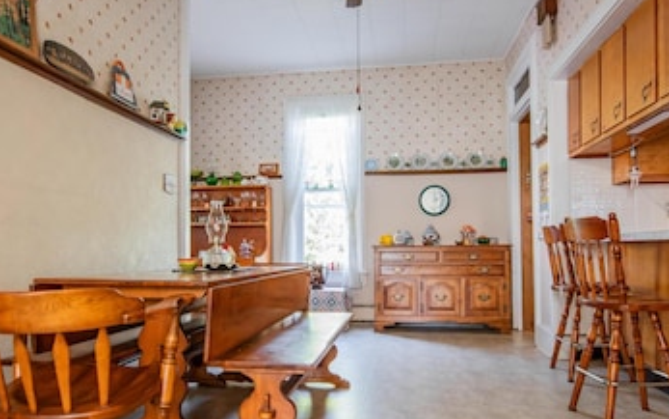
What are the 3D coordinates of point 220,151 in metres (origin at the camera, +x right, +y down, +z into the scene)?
(-1.53, -0.74, 6.17)

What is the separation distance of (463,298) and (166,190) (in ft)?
10.7

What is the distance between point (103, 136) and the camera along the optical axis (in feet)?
9.02

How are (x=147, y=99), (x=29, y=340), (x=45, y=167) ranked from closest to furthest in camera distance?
(x=29, y=340)
(x=45, y=167)
(x=147, y=99)

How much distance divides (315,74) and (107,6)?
11.1ft

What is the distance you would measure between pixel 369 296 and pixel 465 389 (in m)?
2.85

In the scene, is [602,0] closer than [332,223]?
Yes

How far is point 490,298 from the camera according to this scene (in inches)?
200

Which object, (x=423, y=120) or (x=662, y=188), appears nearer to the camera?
(x=662, y=188)

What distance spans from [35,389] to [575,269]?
2.90 m

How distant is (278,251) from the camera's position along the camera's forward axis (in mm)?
5893

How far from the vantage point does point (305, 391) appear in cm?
282

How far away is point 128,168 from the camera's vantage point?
9.85 ft

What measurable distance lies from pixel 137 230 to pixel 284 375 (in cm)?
176

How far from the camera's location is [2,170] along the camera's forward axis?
1.97m

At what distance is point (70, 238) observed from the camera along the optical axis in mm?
2409

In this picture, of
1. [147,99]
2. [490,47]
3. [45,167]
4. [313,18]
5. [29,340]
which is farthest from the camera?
[490,47]

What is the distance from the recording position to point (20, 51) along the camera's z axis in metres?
2.08

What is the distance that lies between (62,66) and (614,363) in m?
3.09

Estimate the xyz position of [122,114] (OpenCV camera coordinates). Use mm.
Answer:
(-1370, -595, 2959)

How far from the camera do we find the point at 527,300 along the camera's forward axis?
5.10 m

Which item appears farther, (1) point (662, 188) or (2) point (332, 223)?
(2) point (332, 223)

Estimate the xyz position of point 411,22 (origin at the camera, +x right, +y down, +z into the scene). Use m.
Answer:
(0.73, -1.83, 4.85)
